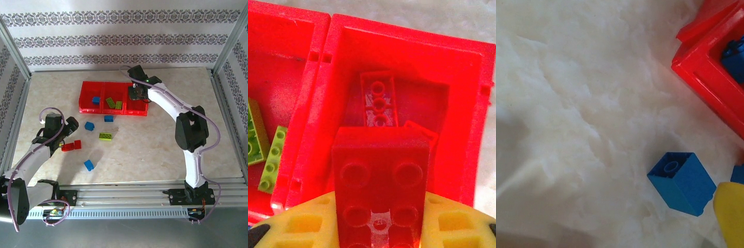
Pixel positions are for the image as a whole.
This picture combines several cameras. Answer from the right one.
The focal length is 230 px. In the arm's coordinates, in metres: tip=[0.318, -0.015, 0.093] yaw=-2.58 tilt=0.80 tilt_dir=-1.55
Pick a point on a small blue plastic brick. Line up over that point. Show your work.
Small blue plastic brick: pixel (683, 182)
Spot straight below the gripper: (545, 177)
Offset right in the image ≈ 0.097 m
Offset up in the image ≈ -0.003 m
Image right, in the arm's axes = (cos(yaw), sin(yaw)) = (cos(-2.58), sin(-2.58)) = (-0.846, -0.533)
Image up, in the arm's axes = (-sin(yaw), cos(yaw)) = (0.533, -0.846)
Move = offset right × image right + offset up × image up = 0.097 × (-0.846, -0.533) + (-0.003) × (0.533, -0.846) = (-0.084, -0.049) m
New position = tip + move = (0.318, -0.015) + (-0.084, -0.049) = (0.234, -0.064) m
Distance to move = √((-0.084)² + (-0.049)²) = 0.097 m
Lined up already (within 0.02 m)? 0.097 ≥ 0.02, so no
